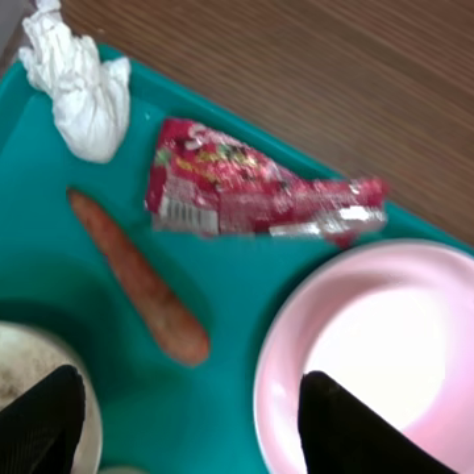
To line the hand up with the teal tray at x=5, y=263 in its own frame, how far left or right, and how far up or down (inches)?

4.5 inches to the left, 2.2 inches down

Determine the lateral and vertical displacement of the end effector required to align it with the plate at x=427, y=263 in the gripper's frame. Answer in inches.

5.7 inches to the right, 2.3 inches down

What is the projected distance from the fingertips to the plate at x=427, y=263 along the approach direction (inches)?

6.3 inches

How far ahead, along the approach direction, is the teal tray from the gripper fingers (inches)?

6.1 inches

